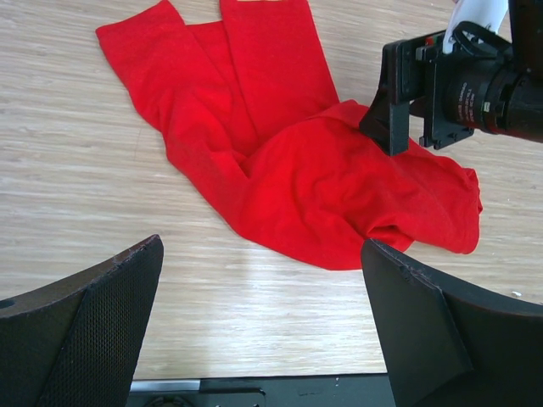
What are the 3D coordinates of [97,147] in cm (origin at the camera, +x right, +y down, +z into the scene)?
(-19.2, -6.3, 36.5)

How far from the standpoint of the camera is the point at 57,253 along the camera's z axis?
34.2 centimetres

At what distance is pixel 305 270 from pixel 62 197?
0.278 m

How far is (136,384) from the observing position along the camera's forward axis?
0.340 m

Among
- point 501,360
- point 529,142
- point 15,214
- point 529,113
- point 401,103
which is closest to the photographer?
point 501,360

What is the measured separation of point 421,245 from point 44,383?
428mm

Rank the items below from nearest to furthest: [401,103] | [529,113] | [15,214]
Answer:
[529,113] < [401,103] < [15,214]

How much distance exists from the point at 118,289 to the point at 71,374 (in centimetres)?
2.9

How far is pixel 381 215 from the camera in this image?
364 millimetres

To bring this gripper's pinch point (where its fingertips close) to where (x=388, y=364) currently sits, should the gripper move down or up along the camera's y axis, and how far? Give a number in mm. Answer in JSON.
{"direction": "down", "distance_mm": 41}

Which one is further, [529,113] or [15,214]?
[15,214]

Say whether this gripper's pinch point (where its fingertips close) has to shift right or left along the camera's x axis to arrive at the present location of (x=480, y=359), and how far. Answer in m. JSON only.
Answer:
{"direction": "right", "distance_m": 0.048}

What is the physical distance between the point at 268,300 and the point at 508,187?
1.221 ft

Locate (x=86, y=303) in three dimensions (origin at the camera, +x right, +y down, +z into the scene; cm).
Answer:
(-4.8, 2.6, 8.5)

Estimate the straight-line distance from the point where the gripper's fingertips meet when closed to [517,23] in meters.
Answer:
0.195

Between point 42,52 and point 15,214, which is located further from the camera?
point 42,52

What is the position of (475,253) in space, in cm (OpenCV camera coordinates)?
(27.0, 6.4, 43.8)

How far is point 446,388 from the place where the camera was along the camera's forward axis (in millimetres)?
84

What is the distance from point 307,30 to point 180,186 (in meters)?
0.262

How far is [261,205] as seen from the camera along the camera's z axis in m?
0.369

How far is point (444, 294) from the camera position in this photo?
86 mm

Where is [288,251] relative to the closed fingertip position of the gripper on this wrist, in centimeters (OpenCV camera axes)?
(2.1, 3.5, 23.3)

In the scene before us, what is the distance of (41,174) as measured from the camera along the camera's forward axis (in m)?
0.350

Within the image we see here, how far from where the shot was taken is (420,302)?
0.320 feet

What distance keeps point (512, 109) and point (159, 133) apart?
333mm

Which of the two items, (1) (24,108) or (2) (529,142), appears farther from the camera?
(2) (529,142)

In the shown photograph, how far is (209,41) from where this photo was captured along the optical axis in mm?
407
